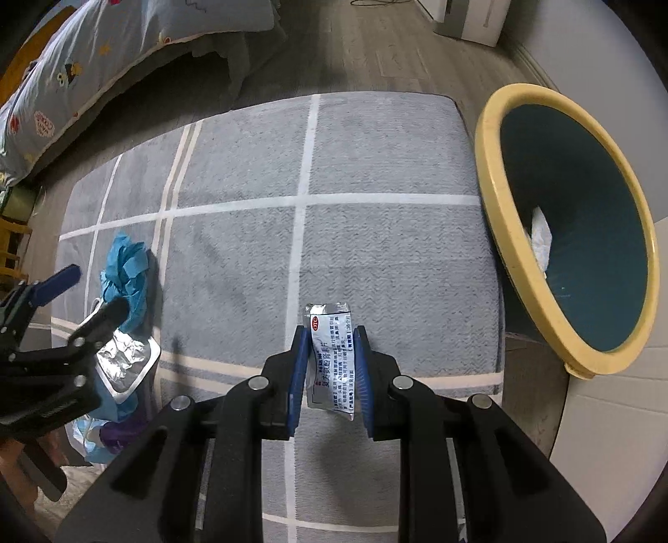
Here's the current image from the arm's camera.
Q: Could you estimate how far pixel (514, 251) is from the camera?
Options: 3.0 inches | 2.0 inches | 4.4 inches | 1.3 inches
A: 4.4 inches
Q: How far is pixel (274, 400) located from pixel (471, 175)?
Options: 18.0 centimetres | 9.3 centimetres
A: 18.0 centimetres
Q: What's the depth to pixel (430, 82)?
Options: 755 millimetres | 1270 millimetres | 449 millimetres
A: 449 millimetres
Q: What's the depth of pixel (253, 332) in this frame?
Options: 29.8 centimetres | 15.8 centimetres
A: 15.8 centimetres
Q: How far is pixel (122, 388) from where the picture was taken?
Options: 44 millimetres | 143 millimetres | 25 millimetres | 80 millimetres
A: 143 millimetres
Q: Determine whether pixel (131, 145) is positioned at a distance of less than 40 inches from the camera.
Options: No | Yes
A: Yes
